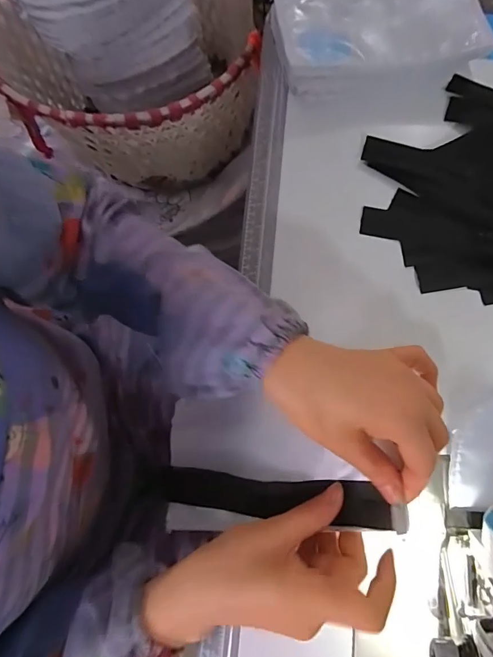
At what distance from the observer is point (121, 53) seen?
25.96 inches

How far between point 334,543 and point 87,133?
1.932 feet

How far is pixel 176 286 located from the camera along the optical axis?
302mm

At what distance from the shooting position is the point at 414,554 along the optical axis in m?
0.347

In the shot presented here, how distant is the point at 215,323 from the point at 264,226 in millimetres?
175

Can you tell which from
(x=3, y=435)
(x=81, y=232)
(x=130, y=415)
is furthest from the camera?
(x=130, y=415)

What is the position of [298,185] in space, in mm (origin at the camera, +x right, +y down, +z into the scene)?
(55, -146, 420)

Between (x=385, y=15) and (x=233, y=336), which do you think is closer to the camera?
(x=233, y=336)

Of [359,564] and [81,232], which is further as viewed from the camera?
[81,232]

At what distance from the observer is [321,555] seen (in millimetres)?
307

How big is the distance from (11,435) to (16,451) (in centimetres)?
1.2

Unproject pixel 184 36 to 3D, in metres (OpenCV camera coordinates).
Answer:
(-0.097, -0.469, 0.675)

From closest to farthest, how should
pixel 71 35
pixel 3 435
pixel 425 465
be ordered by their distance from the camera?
pixel 425 465
pixel 3 435
pixel 71 35

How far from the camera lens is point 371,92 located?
0.422 metres

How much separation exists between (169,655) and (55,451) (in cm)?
16.5

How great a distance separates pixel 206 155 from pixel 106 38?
21.1 centimetres

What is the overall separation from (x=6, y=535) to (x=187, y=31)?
724mm

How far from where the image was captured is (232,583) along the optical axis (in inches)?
11.02

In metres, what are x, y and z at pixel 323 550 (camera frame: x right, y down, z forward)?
(0.058, 0.165, 0.309)

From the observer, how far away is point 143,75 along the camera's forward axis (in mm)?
708

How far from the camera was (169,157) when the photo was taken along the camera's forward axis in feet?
2.134

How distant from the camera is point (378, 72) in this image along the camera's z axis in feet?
1.352
